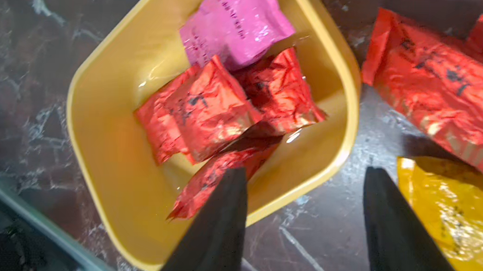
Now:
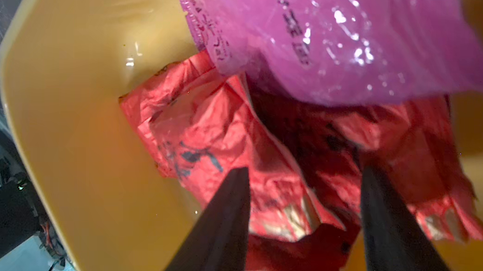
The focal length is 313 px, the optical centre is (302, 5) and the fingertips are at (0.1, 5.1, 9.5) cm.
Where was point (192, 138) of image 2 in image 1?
[195, 89]
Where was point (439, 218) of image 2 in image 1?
[305, 113]
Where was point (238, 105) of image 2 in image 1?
[216, 69]
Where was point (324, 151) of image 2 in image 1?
[255, 92]
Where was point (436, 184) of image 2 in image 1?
[301, 96]
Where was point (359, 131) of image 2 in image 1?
[268, 75]
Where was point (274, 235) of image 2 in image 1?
[232, 135]
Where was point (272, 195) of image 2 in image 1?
[231, 114]
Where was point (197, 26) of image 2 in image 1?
[193, 49]
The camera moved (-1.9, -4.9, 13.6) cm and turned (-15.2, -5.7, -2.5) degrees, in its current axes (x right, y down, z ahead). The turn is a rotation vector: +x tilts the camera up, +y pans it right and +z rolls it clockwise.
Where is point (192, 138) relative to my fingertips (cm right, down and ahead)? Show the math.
Same point in image 1: (195, 89)
Lens distortion: small
Without the rotation = (195, 89) rotated by (15.2, 5.7, 2.5) degrees = (230, -1)
Disparity in y = -1 - 138 = -139 px
Pixels from centre = -1 - 5 = -6 px
Depth = (focal length * move down - pixels from centre * move ahead) / disparity = (313 * (-4.9) - (-6) * 13.6) / (-139) = (-1533.7 - (-81.6)) / (-139) = -1452.1 / (-139) = 10.4 cm
Right of the camera: about -3.7 cm
Down from the camera: about 4.1 cm
From the fingertips = (right, down, depth) - fingertips = (-3.7, 4.1, 10.4) - (0.1, 5.1, 9.5) = (-3.8, -1.0, 0.9) cm
Between the fingers? maybe
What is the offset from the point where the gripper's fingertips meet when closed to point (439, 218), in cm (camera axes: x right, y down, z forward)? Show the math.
Same point in image 1: (305, 113)
Lens distortion: small
Without the rotation = (305, 113) rotated by (15.2, 5.7, 2.5) degrees = (333, 27)
Disparity in y = 27 - 218 = -191 px
Pixels from centre = 27 - 5 = 22 px
Depth = (focal length * move down - pixels from centre * move ahead) / disparity = (313 * (-4.9) - 22 * 13.6) / (-191) = (-1533.7 - 299.2) / (-191) = -1832.9 / (-191) = 9.6 cm
Right of the camera: about 4.2 cm
Down from the camera: about 6.1 cm
From the fingertips = (right, down, depth) - fingertips = (4.2, 6.1, 9.6) - (0.1, 5.1, 9.5) = (4.1, 1.0, 0.1) cm
Between the fingers? maybe
